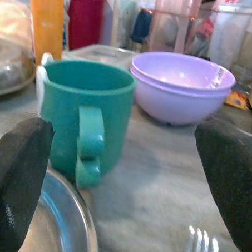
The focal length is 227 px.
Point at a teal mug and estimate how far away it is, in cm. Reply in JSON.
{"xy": [85, 123], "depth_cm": 14.2}
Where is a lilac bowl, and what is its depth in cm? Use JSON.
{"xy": [181, 86], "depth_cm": 26.0}
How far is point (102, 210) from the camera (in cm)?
18.0
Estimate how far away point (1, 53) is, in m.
0.327
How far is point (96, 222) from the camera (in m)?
0.171
